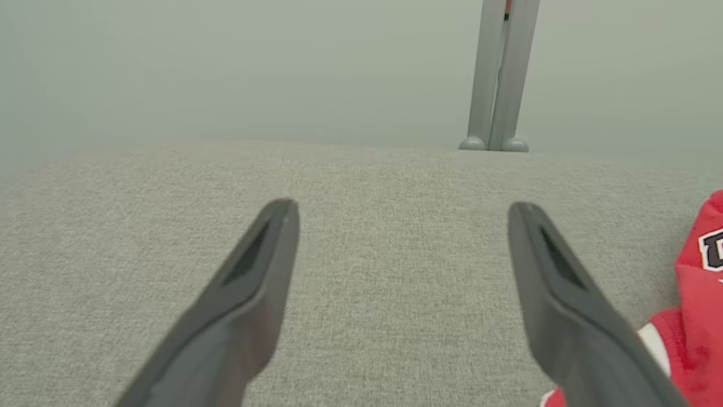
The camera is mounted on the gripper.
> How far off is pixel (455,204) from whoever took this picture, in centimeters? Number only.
36.6
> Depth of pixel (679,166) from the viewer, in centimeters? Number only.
43.6
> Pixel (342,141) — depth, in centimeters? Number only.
78.7
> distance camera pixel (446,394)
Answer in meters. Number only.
0.232
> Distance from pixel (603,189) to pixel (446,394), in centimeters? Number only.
23.4
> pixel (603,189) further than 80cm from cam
No
